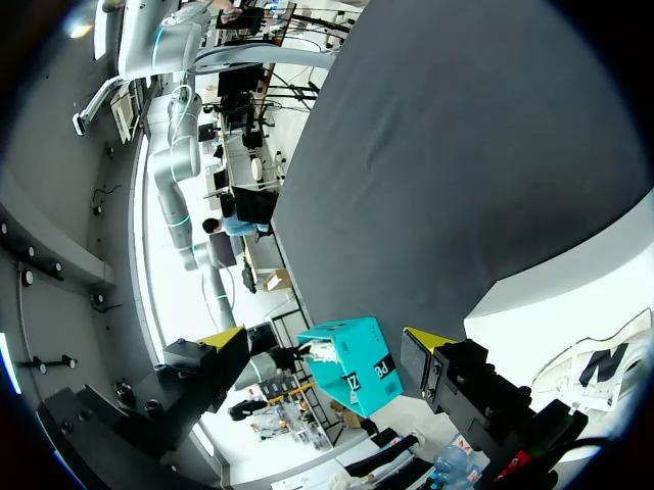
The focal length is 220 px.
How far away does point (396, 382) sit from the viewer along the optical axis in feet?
1.81

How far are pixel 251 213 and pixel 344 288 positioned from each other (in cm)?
181.1

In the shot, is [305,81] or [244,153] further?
[244,153]

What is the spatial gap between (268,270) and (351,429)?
3.00 metres

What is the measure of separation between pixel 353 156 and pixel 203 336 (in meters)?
3.33

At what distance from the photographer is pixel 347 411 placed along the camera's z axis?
2625mm

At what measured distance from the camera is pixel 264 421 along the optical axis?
2536 mm

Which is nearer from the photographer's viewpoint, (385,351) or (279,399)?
(385,351)

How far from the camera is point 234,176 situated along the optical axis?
359.5cm

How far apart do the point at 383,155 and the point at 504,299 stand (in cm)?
37.1

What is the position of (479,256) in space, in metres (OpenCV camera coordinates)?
(0.261, 0.011, 0.298)

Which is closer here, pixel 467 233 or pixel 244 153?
pixel 467 233

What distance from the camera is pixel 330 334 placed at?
0.60 m

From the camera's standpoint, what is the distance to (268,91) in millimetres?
2769

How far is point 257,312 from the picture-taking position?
3.19 m

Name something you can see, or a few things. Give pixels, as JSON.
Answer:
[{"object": "navy-marked shoe", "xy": [603, 361]}]

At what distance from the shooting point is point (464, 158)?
0.28 meters

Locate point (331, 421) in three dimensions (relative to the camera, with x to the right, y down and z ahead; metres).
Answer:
(0.116, 3.131, 3.041)
